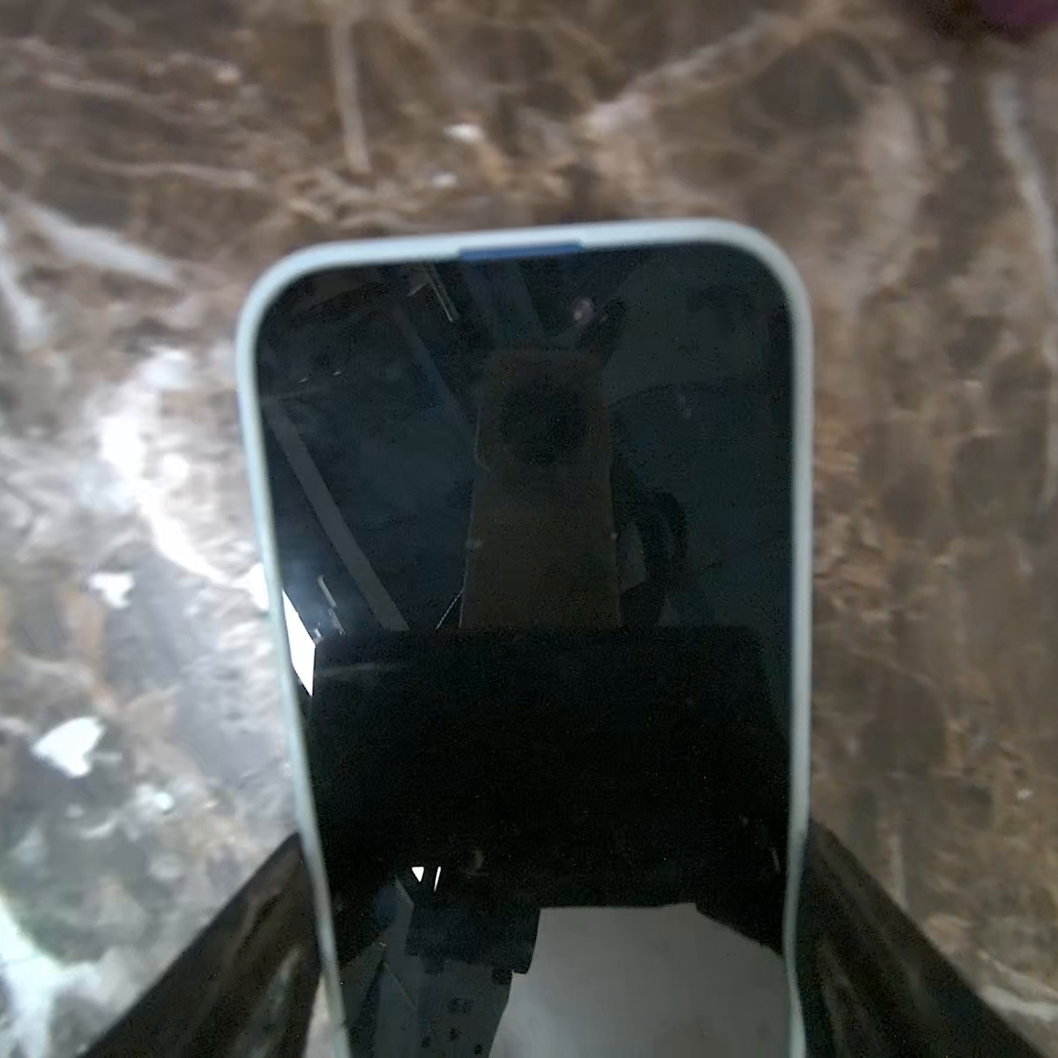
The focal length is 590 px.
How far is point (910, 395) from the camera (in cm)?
9.2
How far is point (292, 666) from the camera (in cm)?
9.2
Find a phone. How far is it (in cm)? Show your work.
Location: (526, 409)
Edges: (279, 638), (809, 638)
Size in the image = 809 - 279 = 530 px
Actual size ~ 8.3 cm
Depth = focal length * actual size / size in the image = 590 * 8.3 / 530 = 9.2 cm
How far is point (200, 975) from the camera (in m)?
0.066
